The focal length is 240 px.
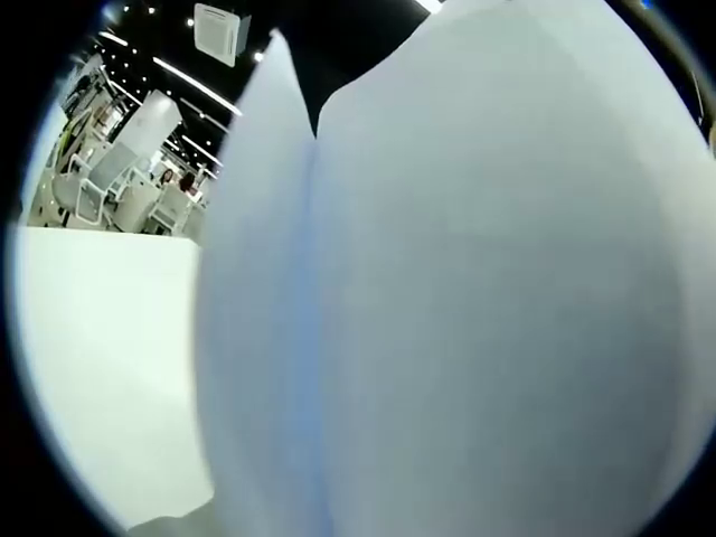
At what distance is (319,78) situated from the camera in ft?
7.103
